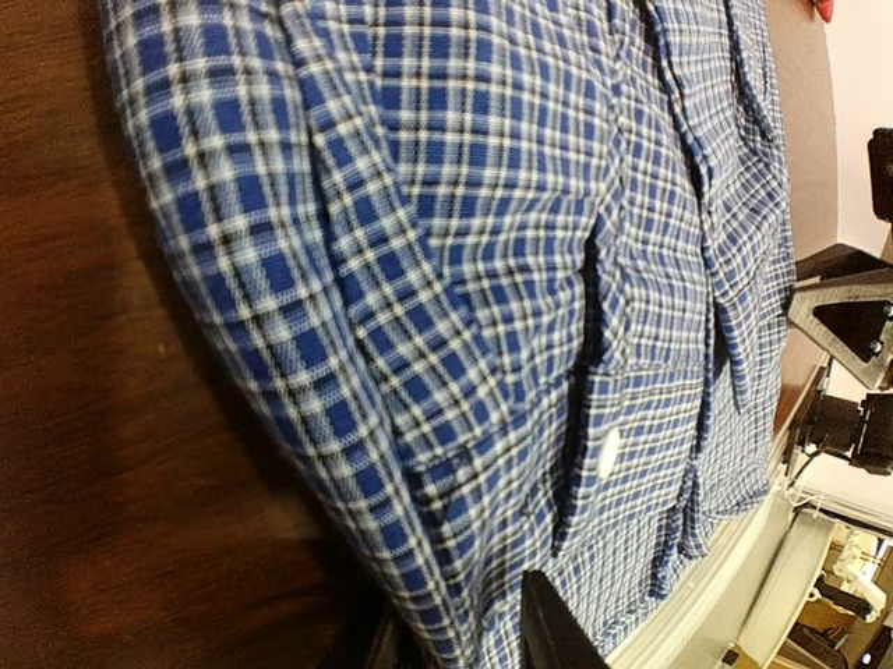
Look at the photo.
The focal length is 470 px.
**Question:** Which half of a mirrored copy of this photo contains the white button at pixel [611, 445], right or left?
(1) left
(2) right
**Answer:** 1

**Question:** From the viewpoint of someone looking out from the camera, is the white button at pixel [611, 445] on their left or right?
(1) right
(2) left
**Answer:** 1

